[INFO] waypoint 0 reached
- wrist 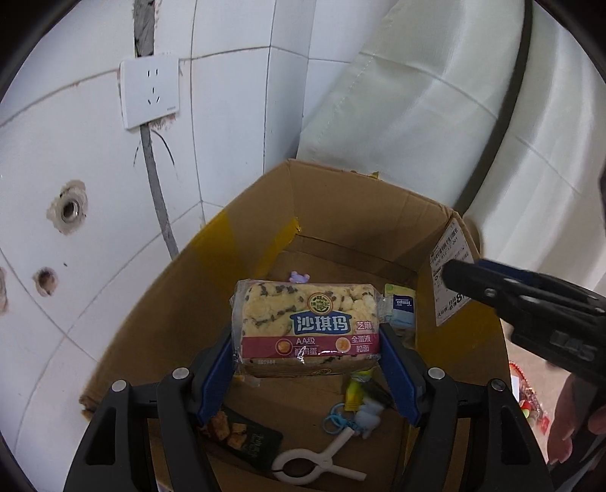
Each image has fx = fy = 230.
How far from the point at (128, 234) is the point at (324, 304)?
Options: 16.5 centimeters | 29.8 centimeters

29.8 centimeters

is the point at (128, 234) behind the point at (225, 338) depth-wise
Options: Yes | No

Yes

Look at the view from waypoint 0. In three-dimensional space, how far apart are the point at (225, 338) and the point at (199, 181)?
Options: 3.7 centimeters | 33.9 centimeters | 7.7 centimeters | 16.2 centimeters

33.9 centimeters

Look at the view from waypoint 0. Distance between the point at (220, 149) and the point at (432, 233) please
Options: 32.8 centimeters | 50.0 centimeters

32.8 centimeters

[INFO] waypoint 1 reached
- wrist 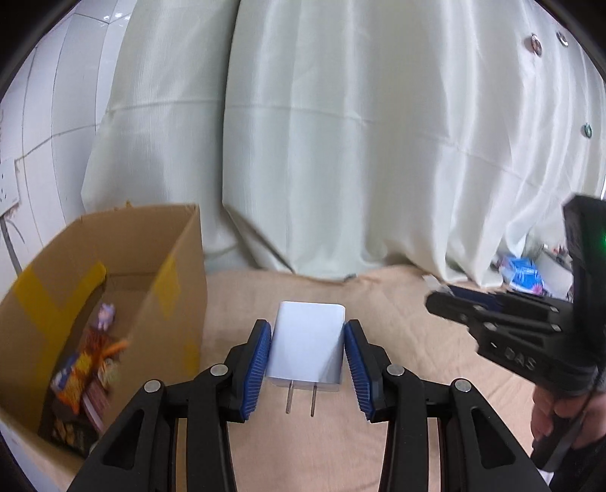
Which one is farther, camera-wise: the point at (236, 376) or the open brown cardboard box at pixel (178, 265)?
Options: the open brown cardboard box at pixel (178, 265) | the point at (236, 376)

the open brown cardboard box at pixel (178, 265)

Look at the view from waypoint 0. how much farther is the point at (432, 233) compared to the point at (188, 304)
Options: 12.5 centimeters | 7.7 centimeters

12.5 centimeters

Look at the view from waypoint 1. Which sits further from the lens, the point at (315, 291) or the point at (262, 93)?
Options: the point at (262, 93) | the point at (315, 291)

the point at (315, 291)

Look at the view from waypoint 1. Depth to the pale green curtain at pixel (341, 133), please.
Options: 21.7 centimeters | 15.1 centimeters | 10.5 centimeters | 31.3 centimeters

31.3 centimeters

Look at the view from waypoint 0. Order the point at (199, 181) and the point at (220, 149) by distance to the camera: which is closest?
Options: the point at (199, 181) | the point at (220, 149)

the point at (220, 149)

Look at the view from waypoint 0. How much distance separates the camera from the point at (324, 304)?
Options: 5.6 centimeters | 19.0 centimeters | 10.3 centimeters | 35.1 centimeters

10.3 centimeters

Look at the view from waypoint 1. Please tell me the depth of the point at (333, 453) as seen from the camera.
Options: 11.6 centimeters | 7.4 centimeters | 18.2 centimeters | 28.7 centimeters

18.2 centimeters

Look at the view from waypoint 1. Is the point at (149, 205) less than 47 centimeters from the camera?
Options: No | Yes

Yes

